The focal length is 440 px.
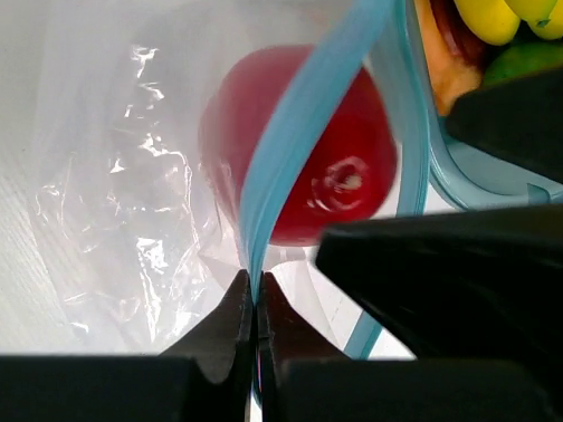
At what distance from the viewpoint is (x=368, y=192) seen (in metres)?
0.15

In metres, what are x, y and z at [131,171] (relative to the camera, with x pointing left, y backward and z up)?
(0.092, -0.263, 0.024)

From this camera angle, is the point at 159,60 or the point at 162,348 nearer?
the point at 159,60

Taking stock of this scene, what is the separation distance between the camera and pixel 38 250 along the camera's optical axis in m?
0.26

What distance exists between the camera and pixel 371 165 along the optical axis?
151mm

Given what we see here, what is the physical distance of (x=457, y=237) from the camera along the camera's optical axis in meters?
0.07

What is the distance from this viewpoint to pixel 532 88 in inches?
5.06

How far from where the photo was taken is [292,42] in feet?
0.92

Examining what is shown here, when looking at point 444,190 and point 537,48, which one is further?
point 537,48

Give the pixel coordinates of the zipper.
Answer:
[296,133]

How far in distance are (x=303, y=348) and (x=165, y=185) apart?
0.21 metres

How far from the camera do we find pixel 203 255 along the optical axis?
0.933ft

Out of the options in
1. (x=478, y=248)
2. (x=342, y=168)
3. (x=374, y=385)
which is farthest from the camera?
(x=342, y=168)

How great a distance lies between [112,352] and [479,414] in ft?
0.97

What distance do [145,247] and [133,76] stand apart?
0.343 ft

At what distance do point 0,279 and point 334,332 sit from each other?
227 millimetres

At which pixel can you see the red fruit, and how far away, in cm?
(335, 182), 14.6 cm

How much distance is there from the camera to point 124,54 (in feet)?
0.82

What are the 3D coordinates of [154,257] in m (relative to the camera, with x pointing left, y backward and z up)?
(0.082, -0.278, -0.030)
